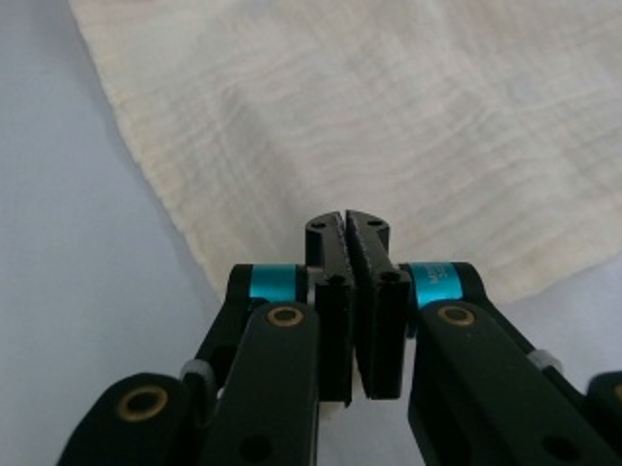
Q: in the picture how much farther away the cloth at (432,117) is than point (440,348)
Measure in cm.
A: Around 10 cm deeper.
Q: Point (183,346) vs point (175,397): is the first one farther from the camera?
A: yes
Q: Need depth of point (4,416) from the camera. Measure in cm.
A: It's about 12 cm away.
